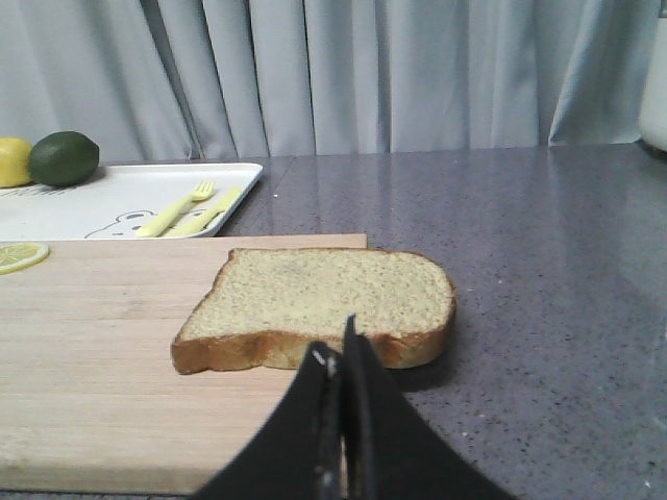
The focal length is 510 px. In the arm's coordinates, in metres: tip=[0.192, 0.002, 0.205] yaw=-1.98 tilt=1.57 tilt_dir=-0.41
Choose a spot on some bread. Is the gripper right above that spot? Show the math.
Bread: at (324, 297)
Going straight down, the gripper lands: below the image
Error right in the image ≈ -0.012 m
Error up in the image ≈ 0.154 m
Image right, in the arm's axes = (cos(yaw), sin(yaw)) = (cos(-1.98), sin(-1.98)) = (-0.398, -0.917)
Image up, in the arm's axes = (-sin(yaw), cos(yaw)) = (0.917, -0.398)
Move = error right × image right + error up × image up = -0.012 × (-0.398, -0.917) + 0.154 × (0.917, -0.398) = (0.146, -0.050) m
Goal = tip + move = (0.192, 0.002) + (0.146, -0.050) = (0.338, -0.048) m
Length of the move = √(0.146² + (-0.050)²) = 0.154 m
Lined up (within 0.02 m)? 0.154 ≥ 0.02, so no
